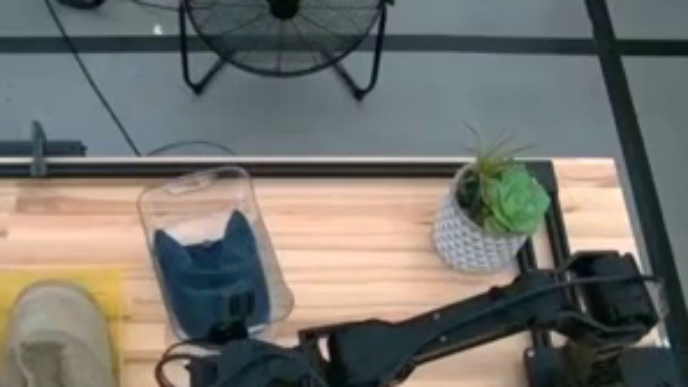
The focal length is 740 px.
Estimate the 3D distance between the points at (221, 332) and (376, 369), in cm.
20.3
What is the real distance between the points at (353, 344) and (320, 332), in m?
0.04
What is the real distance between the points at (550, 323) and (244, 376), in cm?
28.7
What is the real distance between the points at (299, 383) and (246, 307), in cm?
13.4
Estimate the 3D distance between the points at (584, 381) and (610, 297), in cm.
24.7
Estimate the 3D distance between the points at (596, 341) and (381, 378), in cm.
20.0
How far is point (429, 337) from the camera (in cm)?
71.1
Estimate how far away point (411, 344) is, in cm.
71.9
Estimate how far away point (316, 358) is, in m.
0.75
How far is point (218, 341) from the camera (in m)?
0.86
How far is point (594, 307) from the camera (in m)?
0.69
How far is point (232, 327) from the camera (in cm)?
85.0
